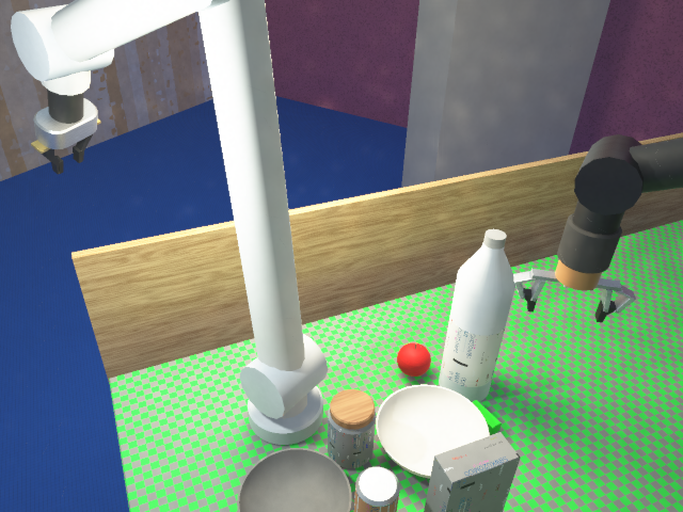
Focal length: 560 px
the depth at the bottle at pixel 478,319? approx. 84.8 centimeters
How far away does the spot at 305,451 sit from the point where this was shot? approx. 82.2 centimeters
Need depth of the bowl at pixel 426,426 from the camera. approx. 90.5 centimeters
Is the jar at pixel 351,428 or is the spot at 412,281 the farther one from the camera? the spot at 412,281
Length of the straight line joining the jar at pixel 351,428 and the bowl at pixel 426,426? approx. 17.3 centimeters
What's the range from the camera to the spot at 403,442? approx. 87.8 centimeters
